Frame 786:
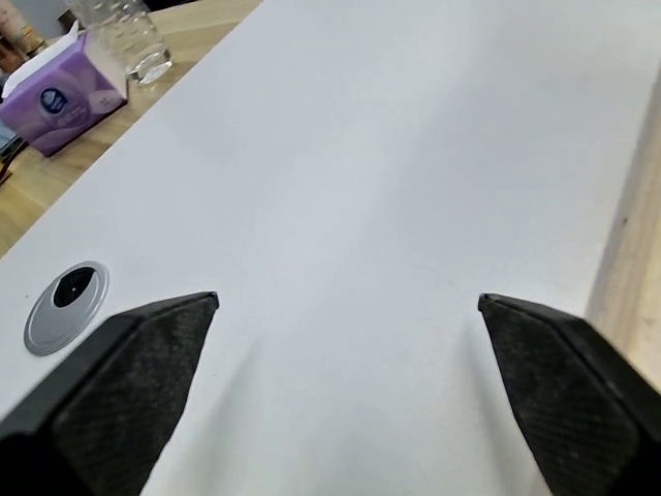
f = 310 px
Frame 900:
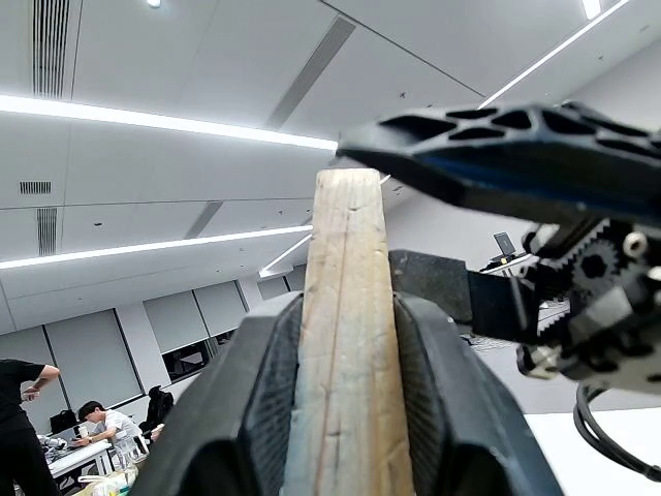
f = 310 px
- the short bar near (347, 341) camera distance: 9cm
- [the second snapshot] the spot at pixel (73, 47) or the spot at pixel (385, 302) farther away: the spot at pixel (73, 47)
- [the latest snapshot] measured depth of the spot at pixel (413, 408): 7cm
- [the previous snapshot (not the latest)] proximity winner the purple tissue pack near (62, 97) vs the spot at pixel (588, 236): the spot at pixel (588, 236)
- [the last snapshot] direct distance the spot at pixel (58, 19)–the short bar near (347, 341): 207cm
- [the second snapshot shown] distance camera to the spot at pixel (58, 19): 132cm
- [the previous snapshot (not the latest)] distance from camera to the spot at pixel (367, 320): 13cm
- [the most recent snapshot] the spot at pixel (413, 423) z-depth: 7cm
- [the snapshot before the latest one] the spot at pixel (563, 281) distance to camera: 12cm
